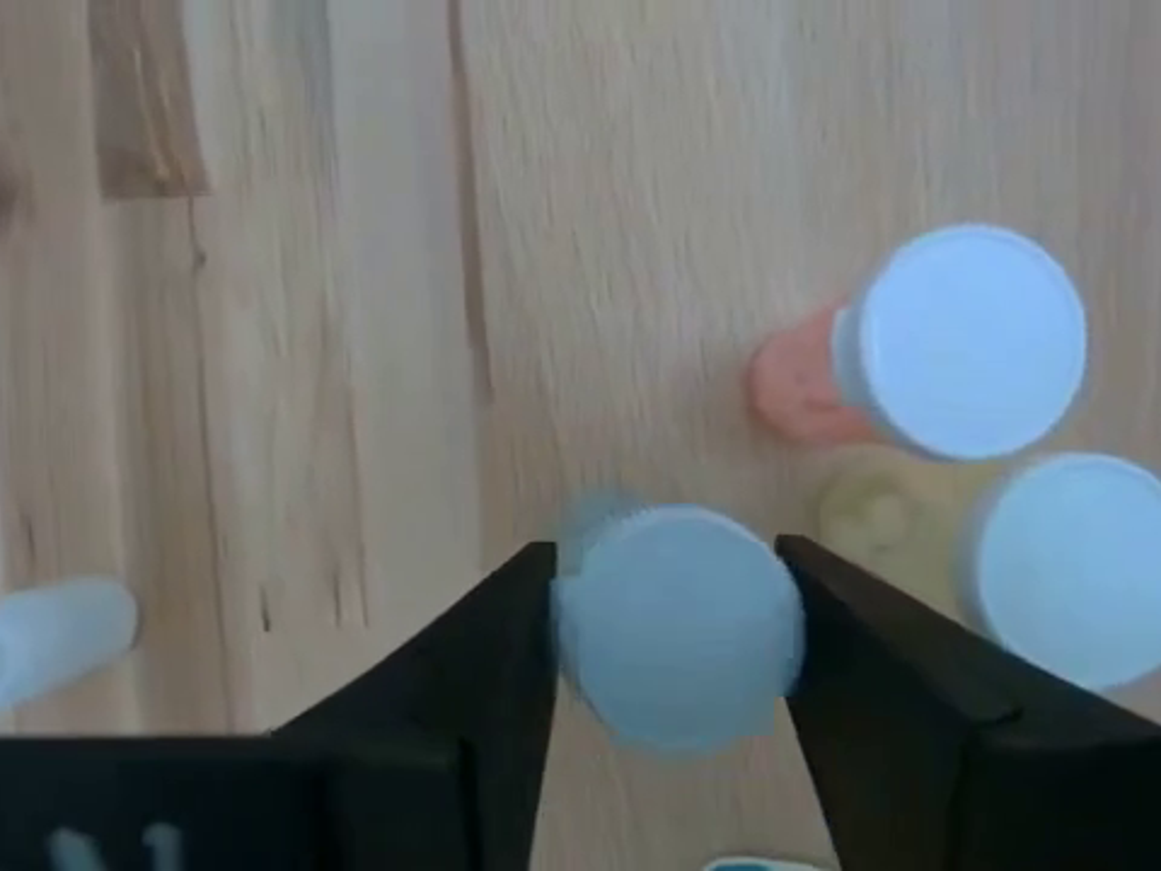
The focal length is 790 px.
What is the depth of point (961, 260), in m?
0.088
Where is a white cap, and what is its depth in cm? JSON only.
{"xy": [1084, 572], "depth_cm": 9.0}
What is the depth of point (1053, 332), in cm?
8.8
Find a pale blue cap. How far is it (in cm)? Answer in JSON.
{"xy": [678, 627], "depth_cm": 8.6}
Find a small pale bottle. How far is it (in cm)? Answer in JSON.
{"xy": [32, 644], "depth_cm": 23.1}
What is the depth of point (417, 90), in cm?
29.2
